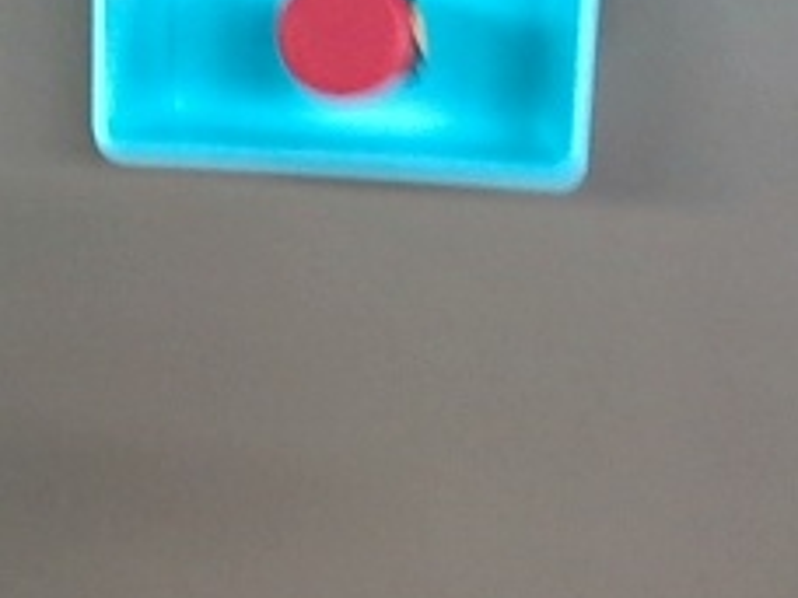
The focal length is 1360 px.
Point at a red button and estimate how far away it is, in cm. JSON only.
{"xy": [351, 22], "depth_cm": 38.0}
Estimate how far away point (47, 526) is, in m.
0.50
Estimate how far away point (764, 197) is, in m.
0.47
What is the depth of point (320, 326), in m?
0.48
